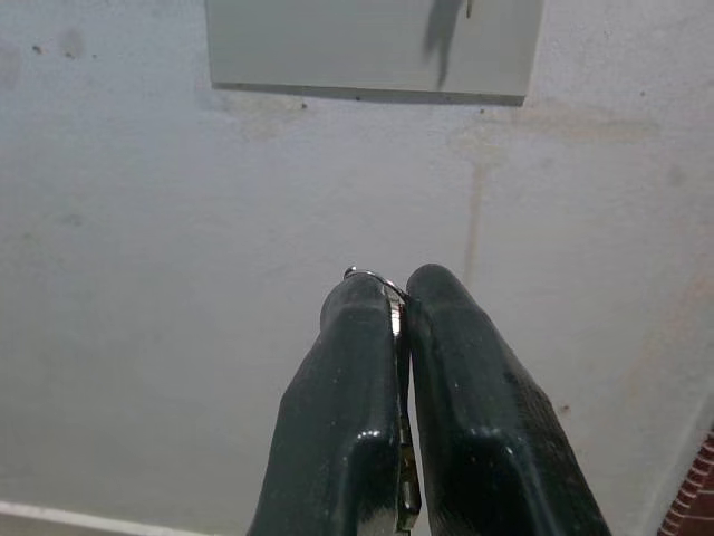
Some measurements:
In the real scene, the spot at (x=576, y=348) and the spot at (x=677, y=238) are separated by 15.5 centimeters, point to point.
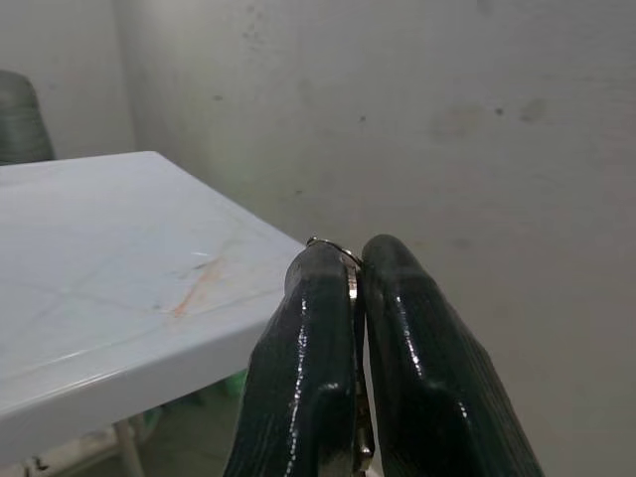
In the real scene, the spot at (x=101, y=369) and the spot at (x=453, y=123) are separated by 48.8 centimeters, point to point.
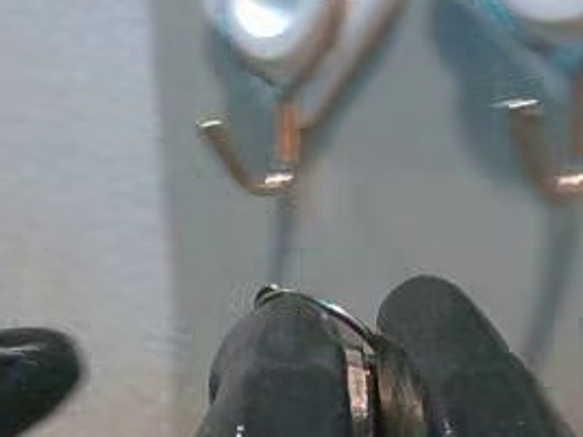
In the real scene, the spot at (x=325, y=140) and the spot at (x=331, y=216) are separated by 1.5 centimeters, point to point.
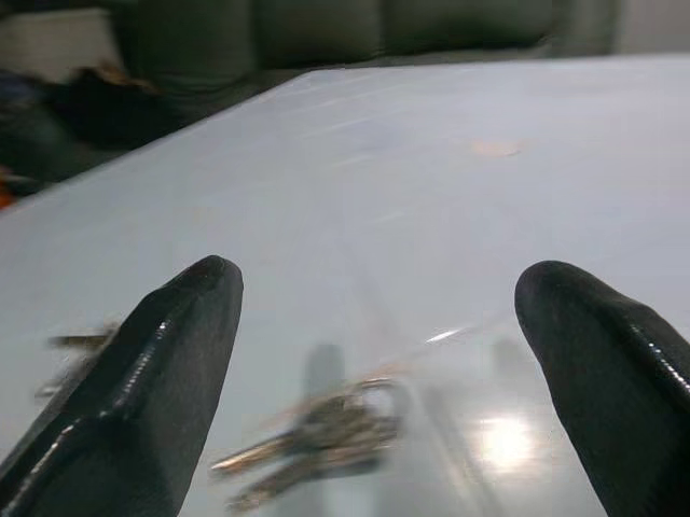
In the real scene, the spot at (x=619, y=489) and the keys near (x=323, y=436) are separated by 11.0 centimeters, point to point.
